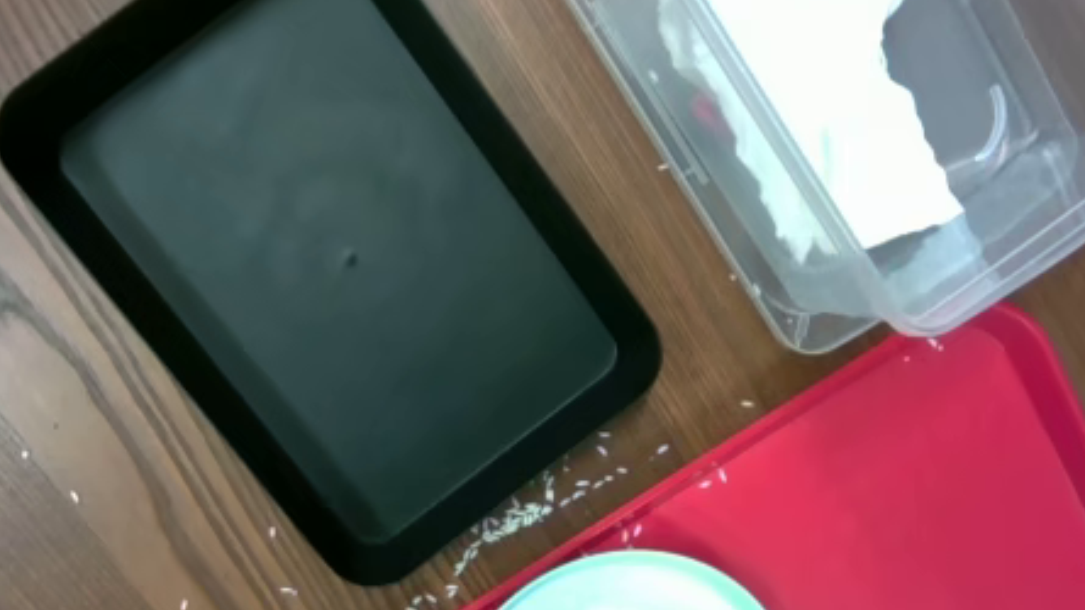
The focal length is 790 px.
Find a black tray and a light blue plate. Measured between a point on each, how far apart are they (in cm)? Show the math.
Black tray: at (274, 167), depth ≈ 38.9 cm
Light blue plate: at (664, 594), depth ≈ 42.1 cm
Offset across the image ≈ 29.5 cm
Depth offset = 42.1 - 38.9 = 3.2 cm
Distance = sqrt(offset across the image^2 + depth offset^2) = sqrt(29.5^2 + 3.2^2) = 29.7 cm
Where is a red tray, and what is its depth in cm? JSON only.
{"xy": [913, 513], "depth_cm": 43.6}
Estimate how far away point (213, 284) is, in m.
0.392
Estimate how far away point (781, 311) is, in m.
0.414
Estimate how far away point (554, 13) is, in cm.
39.3
